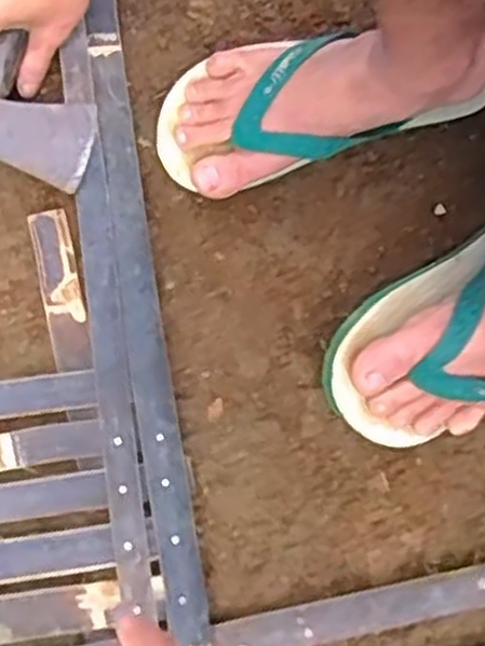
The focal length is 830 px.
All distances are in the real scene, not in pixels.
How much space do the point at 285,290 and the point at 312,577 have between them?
0.663ft

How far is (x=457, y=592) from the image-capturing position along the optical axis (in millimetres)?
644

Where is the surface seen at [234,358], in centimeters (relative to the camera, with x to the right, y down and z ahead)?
(-0.8, 2.4, 64.9)

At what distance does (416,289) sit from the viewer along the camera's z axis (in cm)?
63.8

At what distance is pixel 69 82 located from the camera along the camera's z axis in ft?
1.95

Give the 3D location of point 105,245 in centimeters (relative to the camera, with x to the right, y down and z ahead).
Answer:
(-10.1, -5.7, 59.9)

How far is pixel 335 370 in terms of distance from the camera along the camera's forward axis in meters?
0.61

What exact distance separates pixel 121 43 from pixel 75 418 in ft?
0.94

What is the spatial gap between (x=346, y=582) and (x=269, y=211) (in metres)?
0.27

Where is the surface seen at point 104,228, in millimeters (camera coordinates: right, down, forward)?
(-101, -70, 598)

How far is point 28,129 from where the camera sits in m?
0.58

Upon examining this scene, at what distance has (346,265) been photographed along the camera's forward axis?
0.66m

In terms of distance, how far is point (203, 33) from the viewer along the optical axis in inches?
25.28

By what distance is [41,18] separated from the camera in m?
0.56

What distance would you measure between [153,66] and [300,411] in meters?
0.29

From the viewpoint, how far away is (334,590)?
0.65 metres

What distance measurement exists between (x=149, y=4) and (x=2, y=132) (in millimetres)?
166
